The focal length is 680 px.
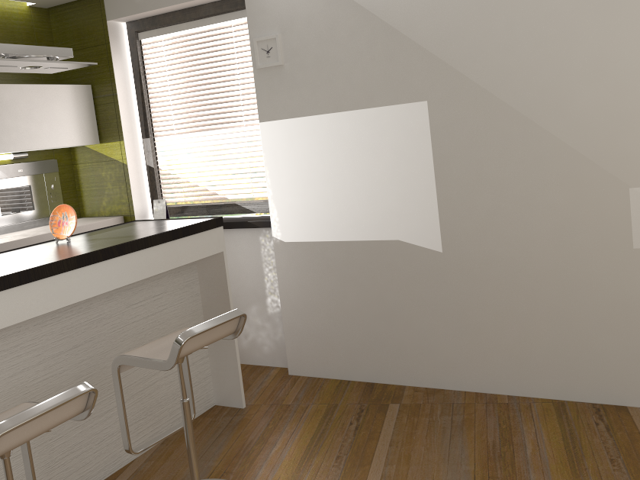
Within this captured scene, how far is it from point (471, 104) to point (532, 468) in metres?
1.81

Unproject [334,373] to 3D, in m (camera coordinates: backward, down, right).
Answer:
(-4.28, 0.84, 0.09)

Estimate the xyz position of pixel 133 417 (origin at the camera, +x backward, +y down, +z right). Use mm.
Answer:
(-3475, 908, -956)

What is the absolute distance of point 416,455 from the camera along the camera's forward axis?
3.22m

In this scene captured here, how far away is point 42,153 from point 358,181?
8.13 ft

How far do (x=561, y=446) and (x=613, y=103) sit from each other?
1.63m

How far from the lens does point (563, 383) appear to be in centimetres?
362

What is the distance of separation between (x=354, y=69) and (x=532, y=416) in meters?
2.10

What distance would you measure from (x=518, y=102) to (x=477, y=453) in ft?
5.69

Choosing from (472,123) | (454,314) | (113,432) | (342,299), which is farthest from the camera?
(342,299)

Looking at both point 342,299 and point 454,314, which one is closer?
point 454,314

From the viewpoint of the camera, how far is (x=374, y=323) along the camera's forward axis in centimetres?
408

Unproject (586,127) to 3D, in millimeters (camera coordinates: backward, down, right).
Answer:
(-3318, -555, 1306)

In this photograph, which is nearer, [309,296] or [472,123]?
[472,123]

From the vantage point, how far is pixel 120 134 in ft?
16.0

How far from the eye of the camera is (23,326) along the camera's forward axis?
2.91 m

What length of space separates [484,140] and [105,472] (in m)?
2.54

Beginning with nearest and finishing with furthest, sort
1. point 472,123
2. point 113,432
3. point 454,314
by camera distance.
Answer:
point 113,432 → point 472,123 → point 454,314

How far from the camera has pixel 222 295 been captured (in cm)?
389

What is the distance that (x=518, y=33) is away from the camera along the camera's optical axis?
3.38 m

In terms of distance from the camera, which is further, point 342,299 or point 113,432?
point 342,299

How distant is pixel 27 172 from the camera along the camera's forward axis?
4788 millimetres

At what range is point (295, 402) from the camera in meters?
3.99
